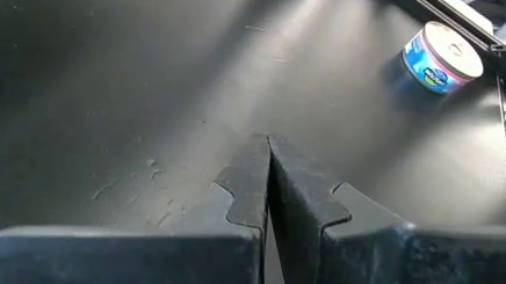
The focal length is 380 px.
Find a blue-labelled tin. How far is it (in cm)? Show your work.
Position in the image: (441, 59)
Endpoints: (416, 35), (464, 82)
Size in the image = sqrt((464 - 416)**2 + (82 - 35)**2) = 67 px
True size ~ 7.6 cm
Depth = focal length * true size / size in the image = 380 * 7.6 / 67 = 43.1 cm
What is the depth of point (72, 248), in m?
0.03
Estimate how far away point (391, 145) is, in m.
0.36
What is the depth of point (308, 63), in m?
0.38
